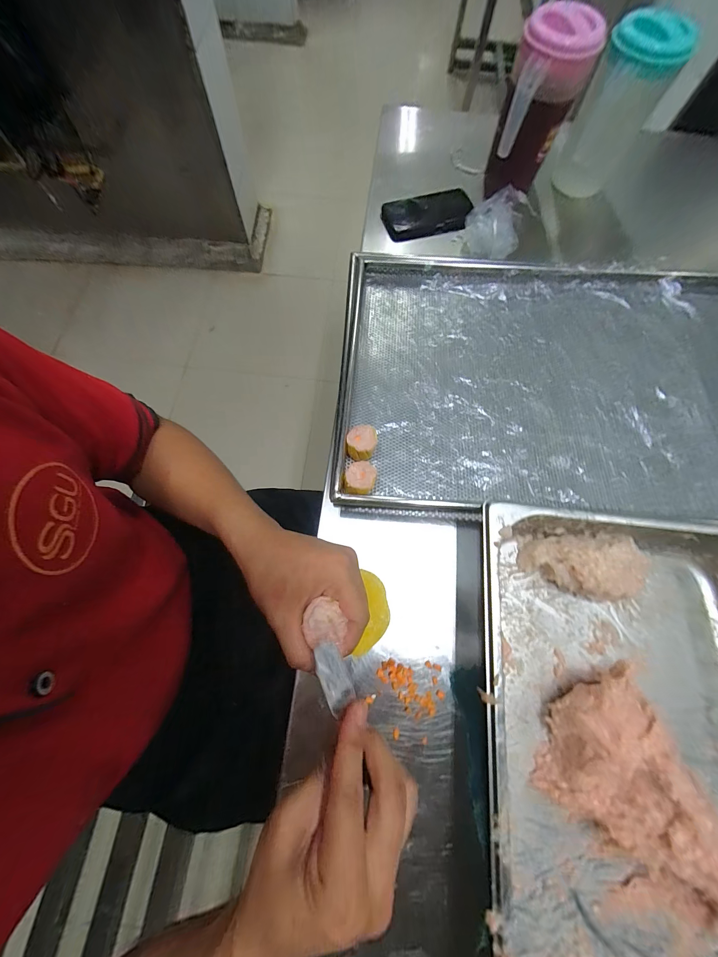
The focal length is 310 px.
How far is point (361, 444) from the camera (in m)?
0.37
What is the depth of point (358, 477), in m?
0.36
